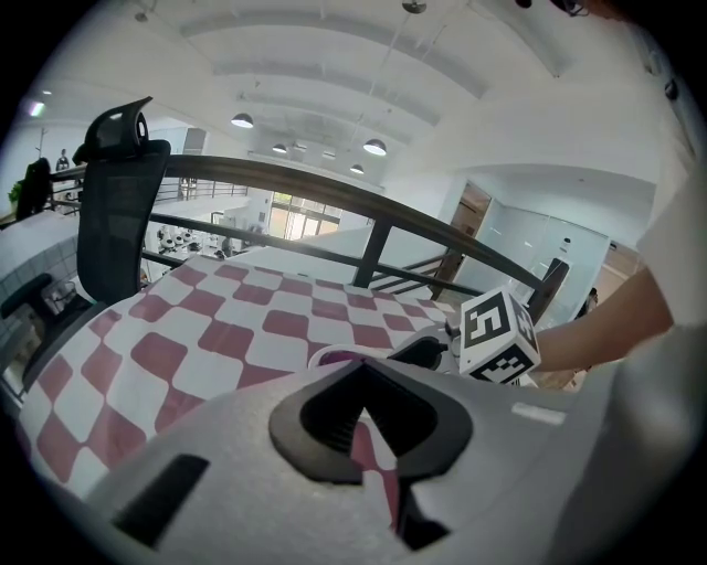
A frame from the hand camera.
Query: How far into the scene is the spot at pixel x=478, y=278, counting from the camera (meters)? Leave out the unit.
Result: 3.45
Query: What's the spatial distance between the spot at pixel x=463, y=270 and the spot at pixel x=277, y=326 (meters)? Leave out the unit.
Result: 4.60
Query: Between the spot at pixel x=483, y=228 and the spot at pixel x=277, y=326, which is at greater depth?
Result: spot at pixel x=483, y=228
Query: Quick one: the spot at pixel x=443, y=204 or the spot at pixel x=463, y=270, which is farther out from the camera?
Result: spot at pixel x=463, y=270
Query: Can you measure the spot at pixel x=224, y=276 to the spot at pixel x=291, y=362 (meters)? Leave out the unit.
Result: 0.29
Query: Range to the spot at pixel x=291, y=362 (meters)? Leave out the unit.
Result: 0.23
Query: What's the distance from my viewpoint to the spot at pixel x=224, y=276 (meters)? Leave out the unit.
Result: 0.35
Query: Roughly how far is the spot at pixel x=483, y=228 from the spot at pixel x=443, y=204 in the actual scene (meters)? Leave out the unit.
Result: 1.34
